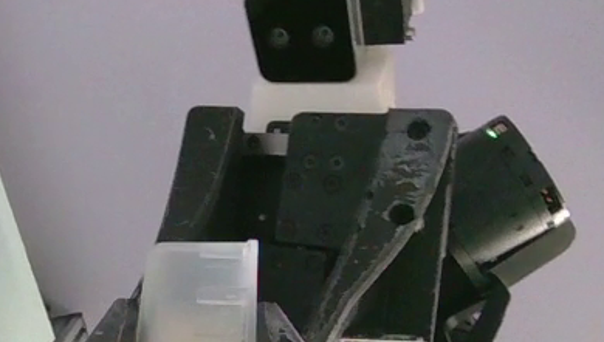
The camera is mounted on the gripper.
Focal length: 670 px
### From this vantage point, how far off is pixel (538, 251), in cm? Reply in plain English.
From the viewpoint of this photo, pixel (538, 251) is 31.9 cm away.

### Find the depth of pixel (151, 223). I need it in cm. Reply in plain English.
The camera is separated from pixel (151, 223) by 70.3 cm.

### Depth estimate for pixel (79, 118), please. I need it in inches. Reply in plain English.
Measured from the camera, pixel (79, 118) is 26.6 in away.

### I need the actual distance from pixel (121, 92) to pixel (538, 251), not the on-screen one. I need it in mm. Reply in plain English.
Going straight from pixel (121, 92) to pixel (538, 251) covers 476 mm.

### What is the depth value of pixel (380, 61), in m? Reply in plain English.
Pixel (380, 61) sits 0.272 m from the camera.

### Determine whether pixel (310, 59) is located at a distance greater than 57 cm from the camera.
no

